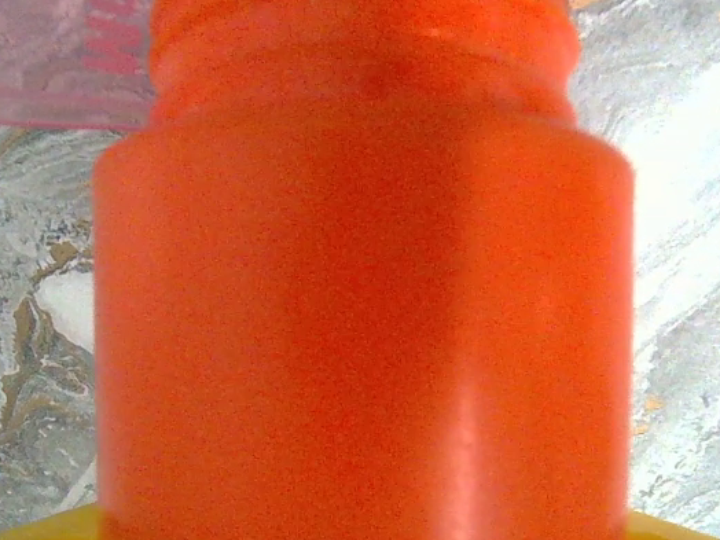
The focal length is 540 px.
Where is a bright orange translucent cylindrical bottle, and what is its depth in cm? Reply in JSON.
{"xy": [366, 270], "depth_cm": 4.5}
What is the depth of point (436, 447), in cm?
4.5
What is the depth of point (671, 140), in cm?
9.6
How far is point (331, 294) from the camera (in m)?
0.045
